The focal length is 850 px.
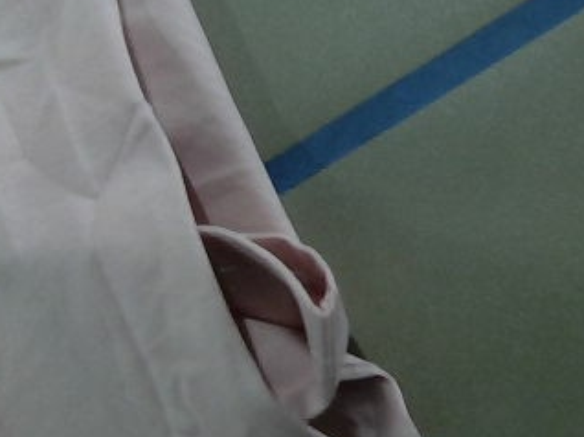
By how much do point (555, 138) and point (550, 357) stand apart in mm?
52

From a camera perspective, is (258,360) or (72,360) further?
(72,360)

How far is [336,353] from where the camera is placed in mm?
198

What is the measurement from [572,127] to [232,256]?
86mm

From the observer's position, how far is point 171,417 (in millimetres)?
208

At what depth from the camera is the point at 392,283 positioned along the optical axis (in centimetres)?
20.3

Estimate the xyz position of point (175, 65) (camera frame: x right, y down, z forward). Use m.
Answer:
(-0.030, -0.040, 0.227)

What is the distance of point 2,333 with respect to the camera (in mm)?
233

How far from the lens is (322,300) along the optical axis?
198mm

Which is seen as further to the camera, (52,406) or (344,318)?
(52,406)

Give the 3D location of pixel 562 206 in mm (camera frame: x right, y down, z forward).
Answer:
(63, -3, 194)

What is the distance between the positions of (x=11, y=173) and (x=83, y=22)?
4.5 centimetres

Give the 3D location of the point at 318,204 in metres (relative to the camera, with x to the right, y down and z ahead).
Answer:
(0.007, -0.003, 0.214)

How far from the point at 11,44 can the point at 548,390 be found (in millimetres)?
171

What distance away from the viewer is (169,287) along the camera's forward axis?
0.677 feet

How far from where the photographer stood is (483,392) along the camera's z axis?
191 millimetres

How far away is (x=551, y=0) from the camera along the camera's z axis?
20.4 cm

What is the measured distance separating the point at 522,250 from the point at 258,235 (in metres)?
0.06

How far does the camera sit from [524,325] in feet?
0.63

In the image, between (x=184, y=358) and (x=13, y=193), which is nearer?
(x=184, y=358)

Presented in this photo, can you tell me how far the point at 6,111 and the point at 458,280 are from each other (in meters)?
0.13
